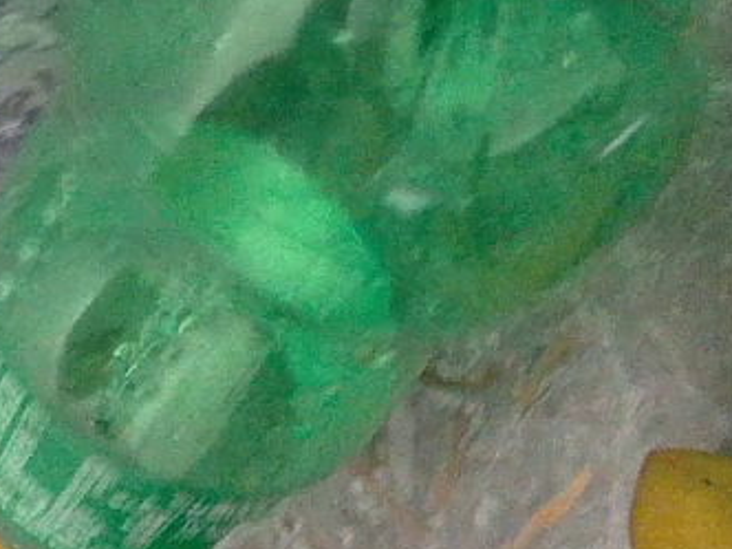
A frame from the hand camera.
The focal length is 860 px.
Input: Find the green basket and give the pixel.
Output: not in the image
Input: how far is point x=164, y=29 from point x=1, y=457 in real life
No need to be exact. Write numbers in words.
Output: six centimetres
Input: does the camera sit more than 5 centimetres from point x=168, y=289
Output: yes
Input: Checking: how far is the green bottle at x=316, y=153 from my camera right now? No need to be exact. Write numbers in words.
Output: seven centimetres
